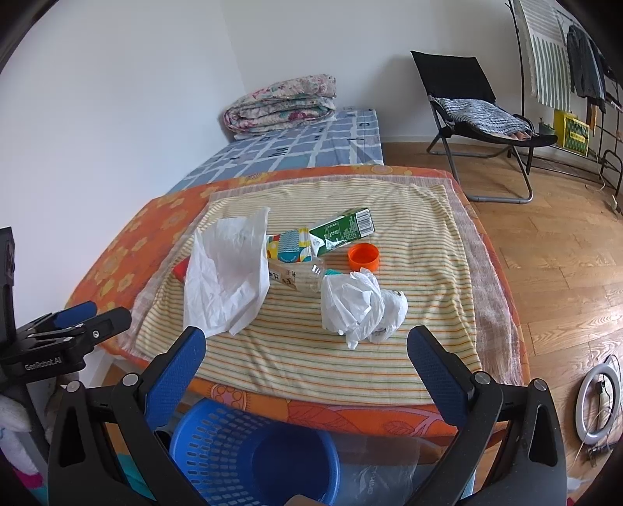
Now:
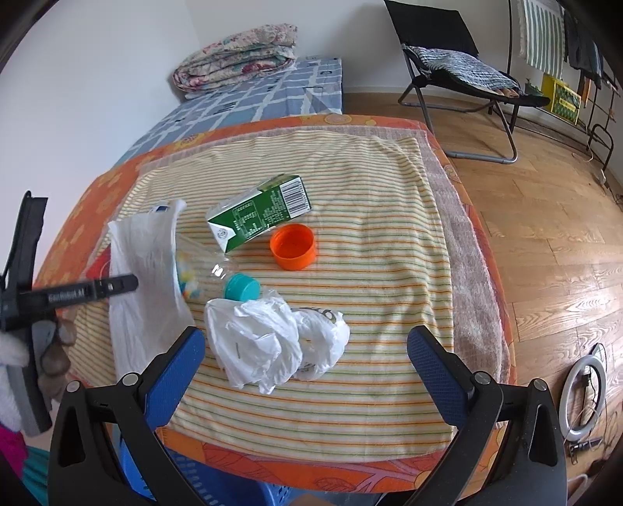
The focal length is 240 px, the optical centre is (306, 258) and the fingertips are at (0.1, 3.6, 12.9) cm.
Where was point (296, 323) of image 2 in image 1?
[380, 291]
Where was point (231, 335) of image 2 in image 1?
[343, 293]
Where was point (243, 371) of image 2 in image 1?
[350, 315]
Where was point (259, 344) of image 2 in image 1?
[364, 296]
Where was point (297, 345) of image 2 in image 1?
[382, 302]
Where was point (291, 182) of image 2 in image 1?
[363, 211]
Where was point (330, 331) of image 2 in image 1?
[398, 300]
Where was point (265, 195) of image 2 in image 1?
[346, 219]
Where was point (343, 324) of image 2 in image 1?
[404, 298]
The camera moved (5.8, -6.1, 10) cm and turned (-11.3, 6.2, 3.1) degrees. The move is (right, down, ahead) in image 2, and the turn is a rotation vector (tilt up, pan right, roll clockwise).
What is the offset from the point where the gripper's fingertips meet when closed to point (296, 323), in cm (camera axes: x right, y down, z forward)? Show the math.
Match in image 1: (380, 291)
Lens distortion: small
Corrected for the turn = (380, 291) rotated by (11.3, -6.2, -3.1) degrees = (352, 240)
Shift in y = 240 - 323 = -83 px
Pixels from centre = 240 - 258 = -18 px
Depth = (focal length * move down - pixels from centre * move ahead) / shift = (240 * (-6.1) - (-18) * 10) / (-83) = (-1464 - (-180)) / (-83) = -1284 / (-83) = 15.5 cm
Right of the camera = (x - centre x) * depth / focal length = (296 - 306) * 15.5 / 240 = -0.6 cm
Down from the camera = (y - centre y) * depth / focal length = (323 - 258) * 15.5 / 240 = 4.2 cm
Offset = (right, down, depth) - fingertips = (-0.6, 4.2, 15.5) - (0.1, 3.6, 12.9) = (-0.7, 0.6, 2.6) cm
Is that point where the fingertips would close? no
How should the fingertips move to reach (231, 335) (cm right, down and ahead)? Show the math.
Match in image 1: (343, 293)
Lens distortion: small
Corrected for the turn = (343, 293) rotated by (11.3, -6.2, -3.1) degrees = (317, 244)
Shift in y = 244 - 335 = -91 px
Pixels from centre = 244 - 258 = -14 px
Depth = (focal length * move down - pixels from centre * move ahead) / shift = (240 * (-6.1) - (-14) * 10) / (-91) = (-1464 - (-140)) / (-91) = -1324 / (-91) = 14.5 cm
Right of the camera: about -4.9 cm
Down from the camera: about 5.0 cm
Offset = (right, down, depth) - fingertips = (-4.9, 5.0, 14.5) - (0.1, 3.6, 12.9) = (-5.0, 1.4, 1.6) cm
Is that point where the fingertips would close? no
